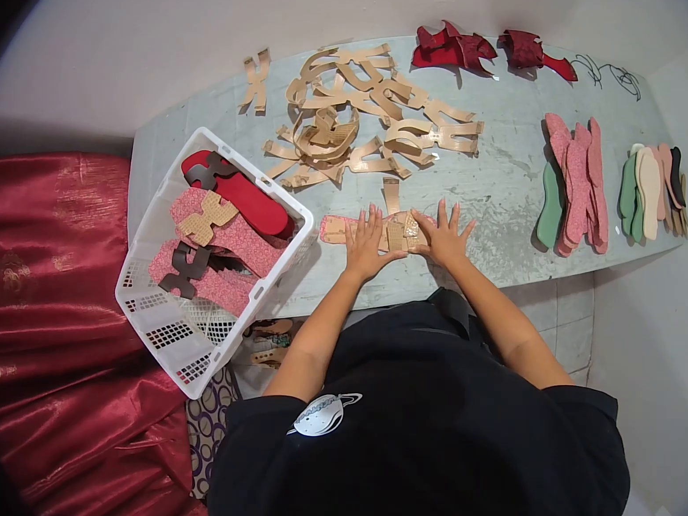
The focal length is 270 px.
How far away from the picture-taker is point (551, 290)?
1143 millimetres

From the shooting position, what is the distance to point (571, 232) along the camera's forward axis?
1.410 feet

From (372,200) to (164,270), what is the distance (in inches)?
17.57

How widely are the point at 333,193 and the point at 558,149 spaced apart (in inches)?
21.23

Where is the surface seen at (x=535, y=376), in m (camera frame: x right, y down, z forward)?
(0.204, 0.128, 0.219)

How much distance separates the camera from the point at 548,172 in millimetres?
486

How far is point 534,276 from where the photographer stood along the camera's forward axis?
0.507 metres

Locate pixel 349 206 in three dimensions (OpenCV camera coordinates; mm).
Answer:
(11, -109, 574)

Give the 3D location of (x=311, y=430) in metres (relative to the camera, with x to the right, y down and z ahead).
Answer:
(-0.029, 0.140, 0.189)

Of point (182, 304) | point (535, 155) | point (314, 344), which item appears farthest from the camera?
point (182, 304)

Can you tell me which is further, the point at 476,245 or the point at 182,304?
the point at 182,304

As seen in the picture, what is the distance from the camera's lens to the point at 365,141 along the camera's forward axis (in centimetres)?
57.3

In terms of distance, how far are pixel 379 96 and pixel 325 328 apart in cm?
50.9

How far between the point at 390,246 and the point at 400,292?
0.098 meters

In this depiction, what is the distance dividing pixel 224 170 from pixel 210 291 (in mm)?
234

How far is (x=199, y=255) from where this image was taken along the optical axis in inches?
17.90

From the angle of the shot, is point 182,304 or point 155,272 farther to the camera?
point 182,304

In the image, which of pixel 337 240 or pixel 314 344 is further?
pixel 337 240

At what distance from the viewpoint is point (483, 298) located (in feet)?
1.193

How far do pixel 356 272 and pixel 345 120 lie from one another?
1.149 ft

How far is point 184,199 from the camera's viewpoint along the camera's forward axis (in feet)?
1.285

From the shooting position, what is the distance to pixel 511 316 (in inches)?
12.59

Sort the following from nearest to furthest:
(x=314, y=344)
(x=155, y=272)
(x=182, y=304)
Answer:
(x=314, y=344)
(x=155, y=272)
(x=182, y=304)
